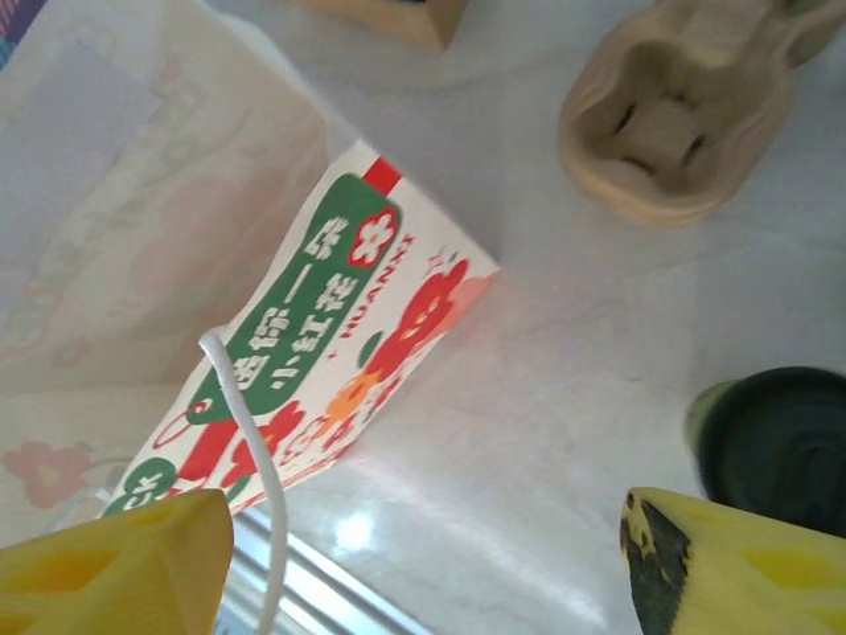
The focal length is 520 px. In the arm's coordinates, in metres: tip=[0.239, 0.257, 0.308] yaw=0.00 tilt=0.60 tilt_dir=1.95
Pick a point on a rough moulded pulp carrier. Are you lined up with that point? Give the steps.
Rough moulded pulp carrier: pixel (674, 119)
Spot straight below the gripper: (526, 404)
Offset right in the picture ≈ 0.100 m
Offset up in the picture ≈ 0.177 m
Picture right, in the arm's axes = (cos(yaw), sin(yaw)) = (cos(0.00), sin(0.00)) = (1.000, 0.000)
Picture up, in the arm's axes = (-sin(yaw), cos(yaw)) = (0.000, 1.000)
Move = offset right × picture right + offset up × picture up = 0.100 × (1.000, 0.000) + 0.177 × (0.000, 1.000) = (0.100, 0.177) m
Target = tip + move = (0.239, 0.257) + (0.100, 0.177) = (0.339, 0.434) m
Length of the move = √(0.100² + 0.177²) = 0.203 m
Lined up (within 0.02 m)? 0.203 ≥ 0.02, so no
